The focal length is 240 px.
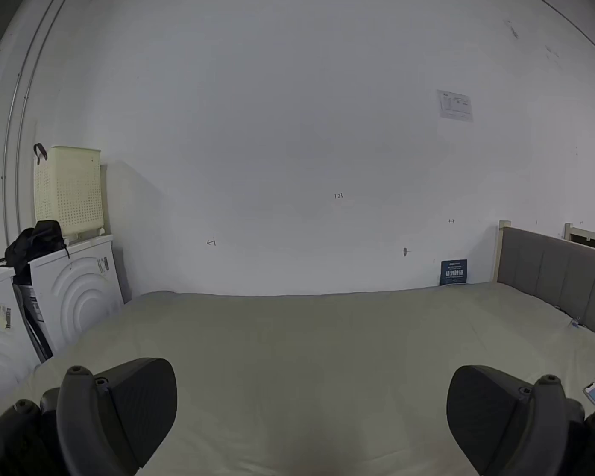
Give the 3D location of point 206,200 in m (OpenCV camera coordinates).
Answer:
(-0.455, -0.190, 1.149)

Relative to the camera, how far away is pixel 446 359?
537mm

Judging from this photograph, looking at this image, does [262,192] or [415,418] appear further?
[262,192]

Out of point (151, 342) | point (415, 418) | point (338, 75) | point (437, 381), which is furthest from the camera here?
point (338, 75)

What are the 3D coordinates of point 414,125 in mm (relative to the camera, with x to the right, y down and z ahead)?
(571, -570, 1038)

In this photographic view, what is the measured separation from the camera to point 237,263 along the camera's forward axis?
118.7 centimetres

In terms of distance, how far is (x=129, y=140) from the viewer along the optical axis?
1.117m

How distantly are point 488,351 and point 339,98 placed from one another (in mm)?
1197

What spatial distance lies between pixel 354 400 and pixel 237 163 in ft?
3.492

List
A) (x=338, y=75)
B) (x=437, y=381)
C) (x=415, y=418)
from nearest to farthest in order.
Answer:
(x=415, y=418) → (x=437, y=381) → (x=338, y=75)

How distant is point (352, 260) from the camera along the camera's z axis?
1156 millimetres

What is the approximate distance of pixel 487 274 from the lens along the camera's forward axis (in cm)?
112.0

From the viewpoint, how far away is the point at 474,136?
1.015 meters

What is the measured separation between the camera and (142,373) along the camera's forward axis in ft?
0.208

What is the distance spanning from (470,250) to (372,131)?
833 millimetres

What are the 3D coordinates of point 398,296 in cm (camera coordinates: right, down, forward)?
(46.1, 26.5, 102.0)

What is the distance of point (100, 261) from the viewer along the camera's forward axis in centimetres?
99.2

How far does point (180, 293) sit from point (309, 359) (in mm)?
859

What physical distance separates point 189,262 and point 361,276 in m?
0.893

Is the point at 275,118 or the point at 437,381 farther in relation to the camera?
the point at 275,118

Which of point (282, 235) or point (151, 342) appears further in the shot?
point (282, 235)

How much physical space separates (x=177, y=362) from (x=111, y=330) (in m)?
0.430

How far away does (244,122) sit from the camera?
3.540ft
